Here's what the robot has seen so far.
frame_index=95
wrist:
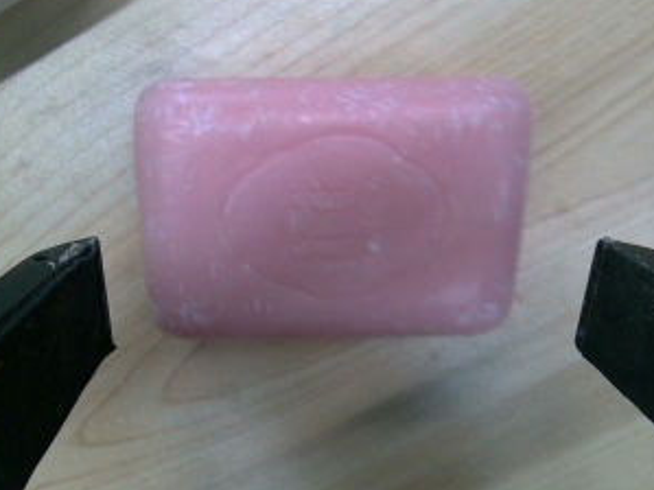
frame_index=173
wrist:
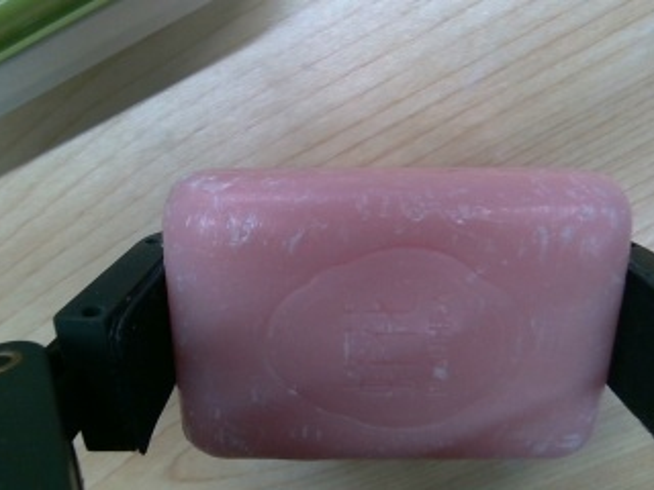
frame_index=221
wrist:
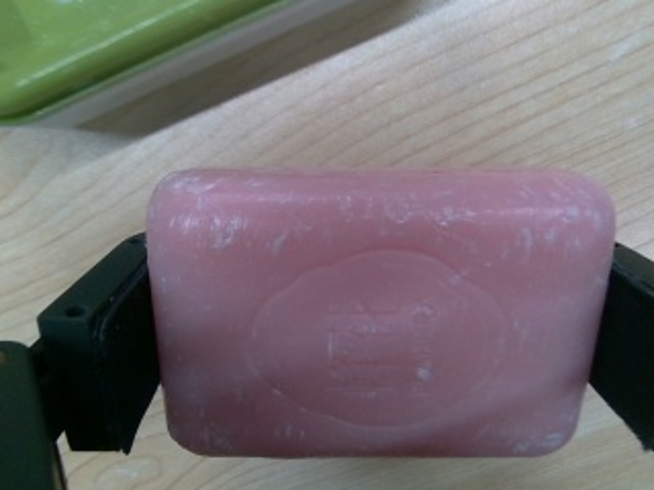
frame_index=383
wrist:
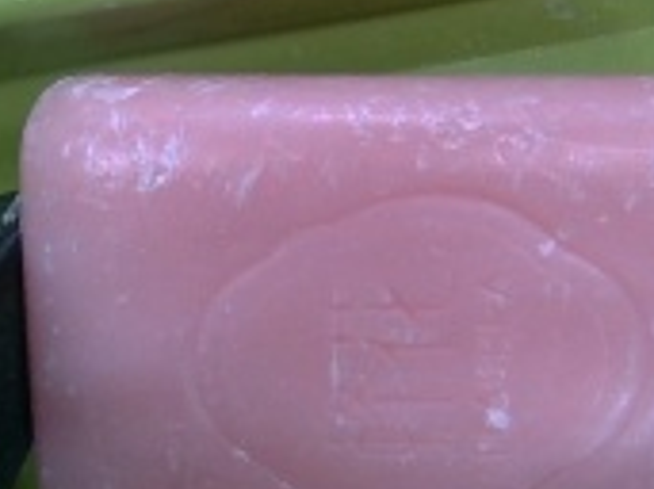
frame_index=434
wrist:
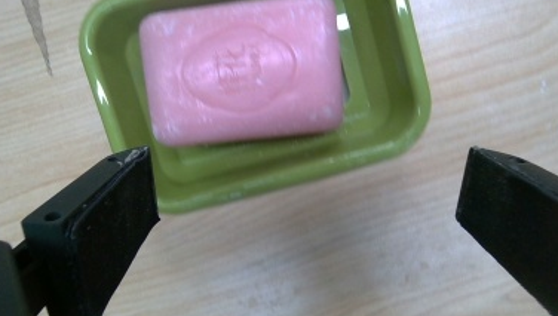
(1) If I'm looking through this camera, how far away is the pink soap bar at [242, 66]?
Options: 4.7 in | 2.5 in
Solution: 4.7 in
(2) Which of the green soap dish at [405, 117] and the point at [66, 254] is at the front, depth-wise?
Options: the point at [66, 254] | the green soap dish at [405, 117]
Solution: the point at [66, 254]
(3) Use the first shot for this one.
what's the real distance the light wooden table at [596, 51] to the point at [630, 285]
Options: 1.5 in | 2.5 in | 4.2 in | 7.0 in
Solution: 2.5 in
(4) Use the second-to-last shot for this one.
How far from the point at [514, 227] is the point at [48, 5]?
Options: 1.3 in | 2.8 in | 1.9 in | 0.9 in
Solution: 1.9 in
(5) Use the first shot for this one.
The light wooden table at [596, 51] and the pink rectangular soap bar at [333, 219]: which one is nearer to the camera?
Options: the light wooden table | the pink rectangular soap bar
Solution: the pink rectangular soap bar
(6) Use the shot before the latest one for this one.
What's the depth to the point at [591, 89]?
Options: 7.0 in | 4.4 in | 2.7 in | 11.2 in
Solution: 2.7 in
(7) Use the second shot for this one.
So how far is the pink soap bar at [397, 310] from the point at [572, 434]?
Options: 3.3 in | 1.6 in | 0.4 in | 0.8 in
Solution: 1.6 in
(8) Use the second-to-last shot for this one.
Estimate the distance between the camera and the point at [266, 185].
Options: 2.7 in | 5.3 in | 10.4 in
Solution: 2.7 in
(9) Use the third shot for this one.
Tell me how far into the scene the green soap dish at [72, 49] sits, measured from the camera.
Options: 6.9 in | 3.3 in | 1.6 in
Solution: 3.3 in
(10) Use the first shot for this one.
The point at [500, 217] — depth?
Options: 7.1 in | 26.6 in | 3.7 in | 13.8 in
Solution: 3.7 in
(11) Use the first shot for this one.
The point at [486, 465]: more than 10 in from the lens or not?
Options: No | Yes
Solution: No
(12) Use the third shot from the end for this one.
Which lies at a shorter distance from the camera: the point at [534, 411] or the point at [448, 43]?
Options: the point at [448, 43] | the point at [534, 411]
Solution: the point at [534, 411]
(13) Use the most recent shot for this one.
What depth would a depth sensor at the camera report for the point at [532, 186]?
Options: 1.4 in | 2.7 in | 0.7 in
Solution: 2.7 in
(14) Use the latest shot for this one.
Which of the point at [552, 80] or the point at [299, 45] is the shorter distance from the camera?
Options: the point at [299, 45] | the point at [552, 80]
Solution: the point at [299, 45]
